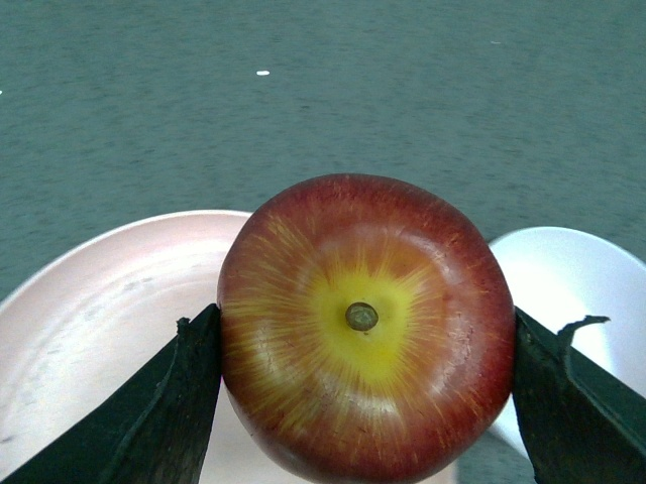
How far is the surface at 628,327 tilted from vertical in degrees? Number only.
26
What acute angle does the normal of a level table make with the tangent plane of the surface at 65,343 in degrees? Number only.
64
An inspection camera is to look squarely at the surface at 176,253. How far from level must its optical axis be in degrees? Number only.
52
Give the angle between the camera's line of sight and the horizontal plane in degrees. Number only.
63
